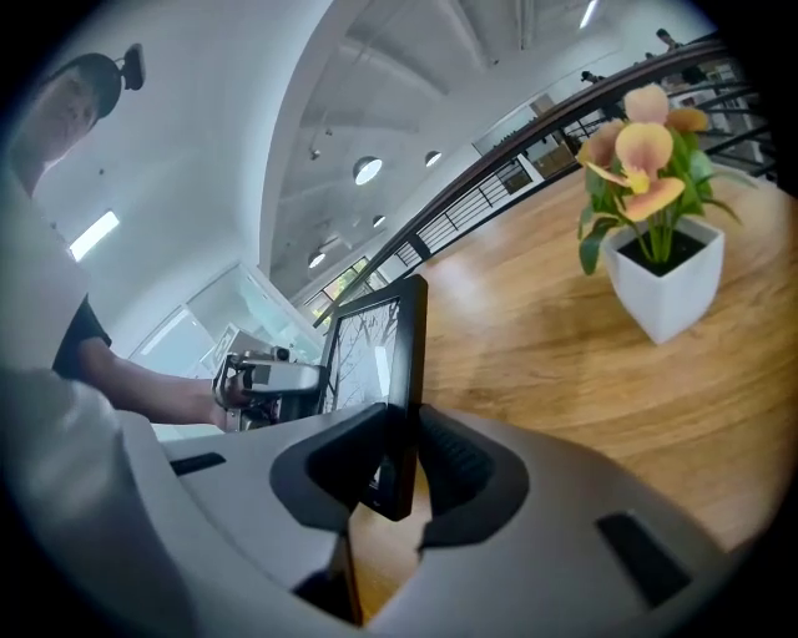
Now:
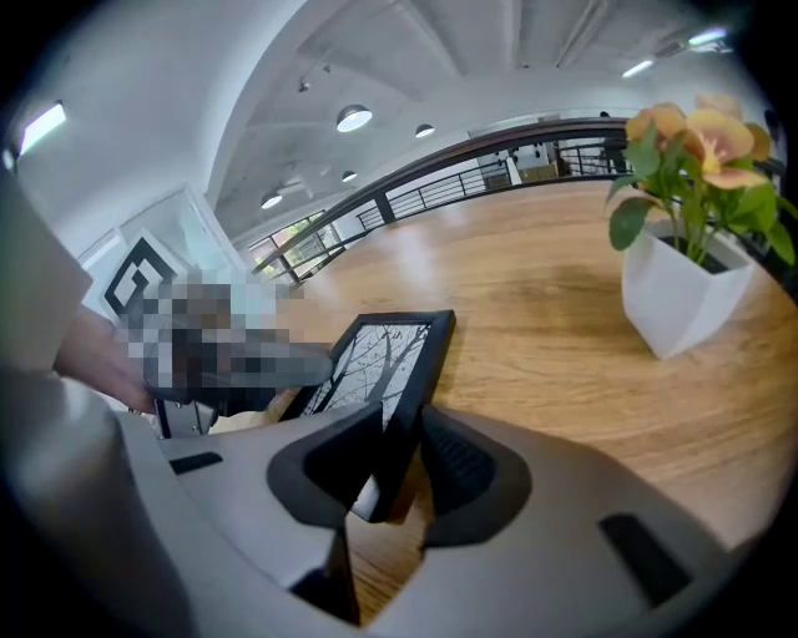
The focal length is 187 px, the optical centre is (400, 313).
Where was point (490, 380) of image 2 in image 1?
[518, 388]
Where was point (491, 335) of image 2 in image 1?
[519, 354]
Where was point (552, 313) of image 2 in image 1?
[565, 325]
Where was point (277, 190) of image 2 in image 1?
[319, 248]
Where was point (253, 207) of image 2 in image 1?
[302, 268]
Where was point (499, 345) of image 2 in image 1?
[524, 361]
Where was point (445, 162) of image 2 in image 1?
[461, 190]
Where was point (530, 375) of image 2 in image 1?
[547, 380]
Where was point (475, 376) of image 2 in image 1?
[508, 387]
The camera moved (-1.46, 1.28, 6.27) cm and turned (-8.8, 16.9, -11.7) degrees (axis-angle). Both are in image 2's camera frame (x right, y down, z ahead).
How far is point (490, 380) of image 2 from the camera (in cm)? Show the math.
In image 1: (518, 388)
Lens distortion: too large to triangulate
Depth by eye: about 11.0 cm
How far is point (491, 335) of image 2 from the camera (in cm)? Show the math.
In image 1: (519, 354)
Lens distortion: too large to triangulate
Depth by eye: about 13.7 cm
